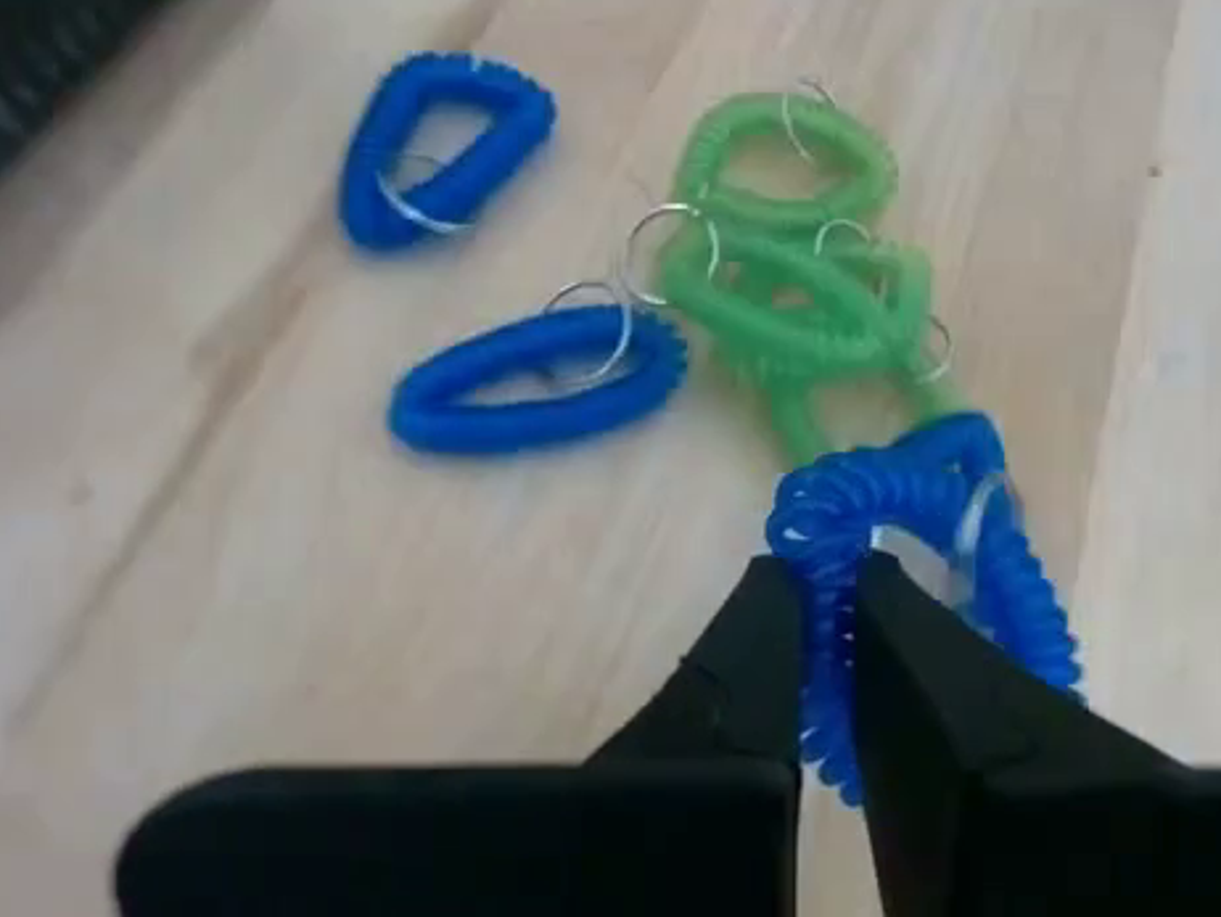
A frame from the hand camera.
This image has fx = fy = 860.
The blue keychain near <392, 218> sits 18.8 cm from the camera.
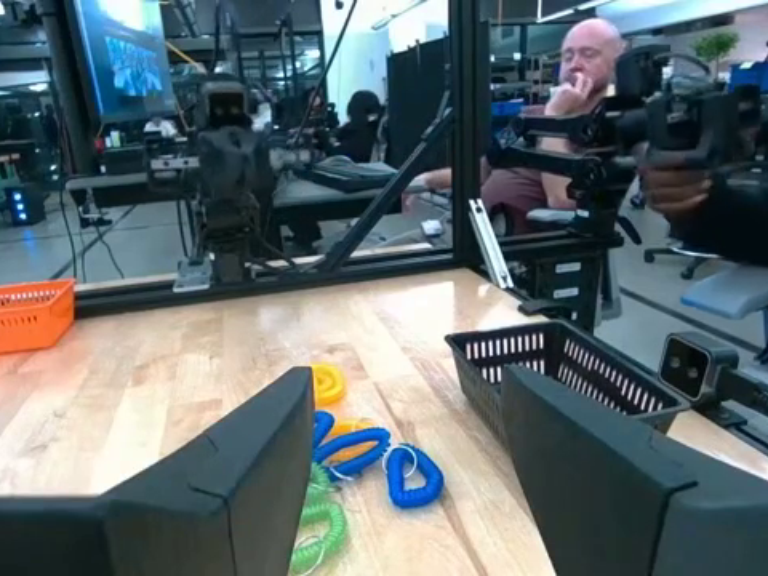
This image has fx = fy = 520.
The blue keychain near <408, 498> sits 33.0 cm from the camera.
